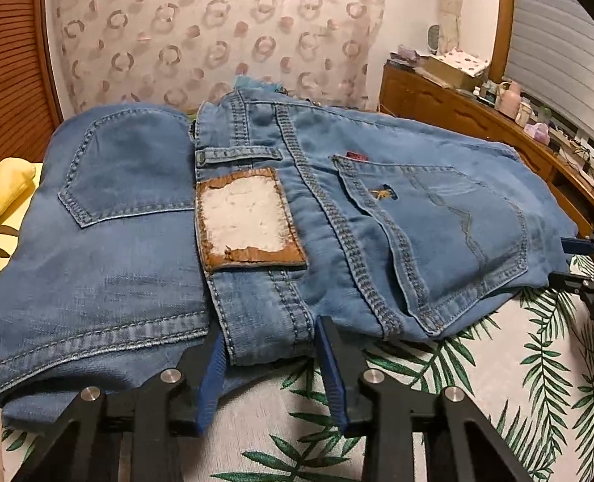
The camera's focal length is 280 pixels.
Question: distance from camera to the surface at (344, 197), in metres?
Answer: 0.172 metres or so.

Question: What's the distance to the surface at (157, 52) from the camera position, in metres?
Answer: Somewhere near 1.210 metres.

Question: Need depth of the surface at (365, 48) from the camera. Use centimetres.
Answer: Around 153.5 centimetres.

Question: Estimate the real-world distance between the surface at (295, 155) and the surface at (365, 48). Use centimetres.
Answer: About 193.3 centimetres.

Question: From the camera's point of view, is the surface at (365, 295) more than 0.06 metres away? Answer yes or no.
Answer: yes

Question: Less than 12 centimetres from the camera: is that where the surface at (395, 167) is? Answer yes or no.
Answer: no

